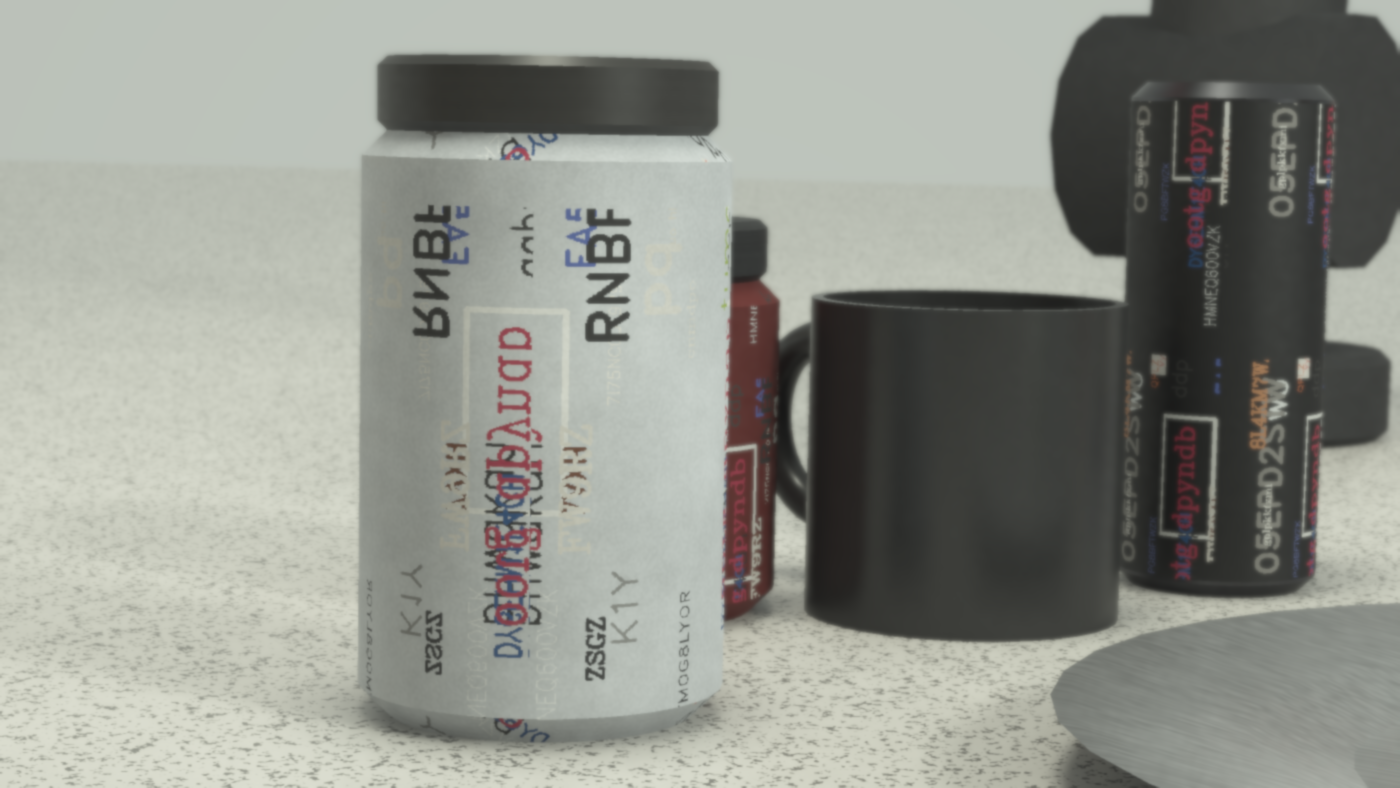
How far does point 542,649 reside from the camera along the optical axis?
20.76 inches

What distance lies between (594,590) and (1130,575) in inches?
9.46

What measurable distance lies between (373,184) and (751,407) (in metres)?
0.150

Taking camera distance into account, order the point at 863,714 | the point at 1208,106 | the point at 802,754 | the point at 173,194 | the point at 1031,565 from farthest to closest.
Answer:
the point at 173,194, the point at 1208,106, the point at 1031,565, the point at 863,714, the point at 802,754

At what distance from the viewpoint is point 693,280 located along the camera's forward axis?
535mm

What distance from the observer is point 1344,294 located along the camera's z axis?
2032 millimetres

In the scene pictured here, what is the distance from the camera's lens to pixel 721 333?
0.548 meters

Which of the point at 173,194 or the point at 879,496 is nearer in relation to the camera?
the point at 879,496

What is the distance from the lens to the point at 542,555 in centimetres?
52.5

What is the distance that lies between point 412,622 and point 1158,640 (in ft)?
0.518

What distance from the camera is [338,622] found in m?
0.657

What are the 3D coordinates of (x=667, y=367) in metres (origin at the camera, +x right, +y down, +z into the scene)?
(-0.006, -0.005, 0.532)

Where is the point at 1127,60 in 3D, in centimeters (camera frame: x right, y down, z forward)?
(16.8, -13.1, 107.5)

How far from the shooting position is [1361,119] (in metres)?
1.060

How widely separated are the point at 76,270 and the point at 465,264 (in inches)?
61.67

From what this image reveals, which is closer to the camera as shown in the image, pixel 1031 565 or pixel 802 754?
pixel 802 754

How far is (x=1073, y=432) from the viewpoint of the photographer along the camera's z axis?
64.9 cm
